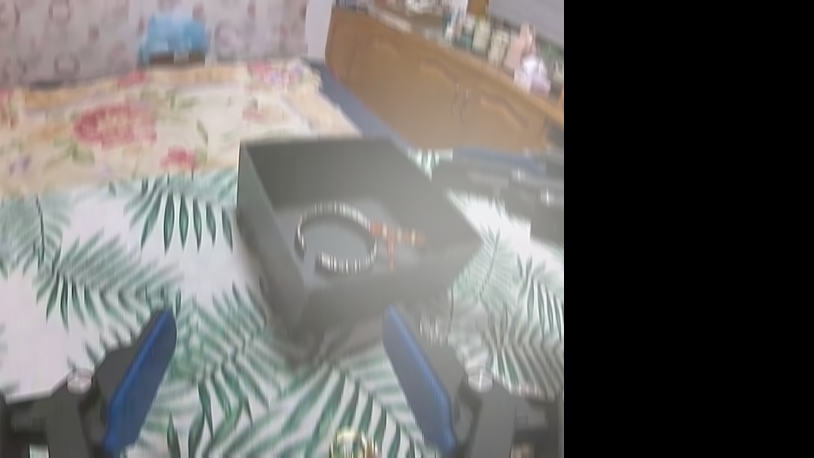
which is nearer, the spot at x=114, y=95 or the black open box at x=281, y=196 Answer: Going with the black open box at x=281, y=196.
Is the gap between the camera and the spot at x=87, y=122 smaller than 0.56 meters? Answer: no
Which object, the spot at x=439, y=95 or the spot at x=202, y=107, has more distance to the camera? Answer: It would be the spot at x=439, y=95.
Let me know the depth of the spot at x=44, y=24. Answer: The spot at x=44, y=24 sits about 1.303 meters away.
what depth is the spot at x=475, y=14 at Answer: The spot at x=475, y=14 sits about 1.420 meters away.
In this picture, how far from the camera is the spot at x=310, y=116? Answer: About 1.063 meters from the camera.
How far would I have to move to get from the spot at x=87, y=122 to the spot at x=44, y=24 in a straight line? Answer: About 1.080 meters, straight-line.
